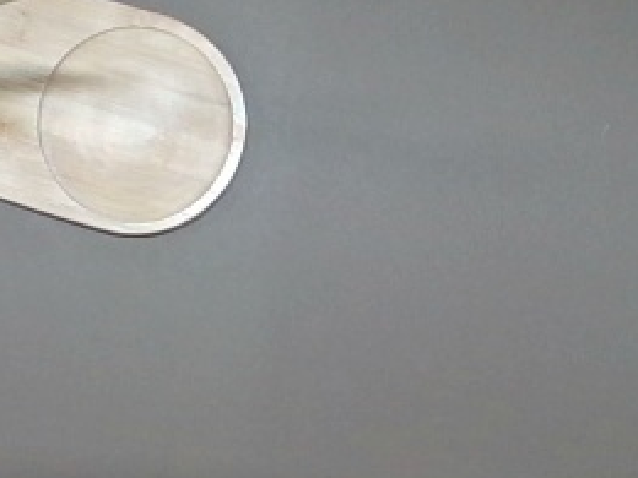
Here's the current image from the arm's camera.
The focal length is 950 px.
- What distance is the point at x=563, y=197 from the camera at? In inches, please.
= 24.9
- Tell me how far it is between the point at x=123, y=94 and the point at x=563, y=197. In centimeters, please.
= 28.2
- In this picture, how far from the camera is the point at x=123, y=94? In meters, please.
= 0.583
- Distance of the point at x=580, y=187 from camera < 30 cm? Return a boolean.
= False
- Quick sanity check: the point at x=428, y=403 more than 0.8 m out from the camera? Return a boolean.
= False
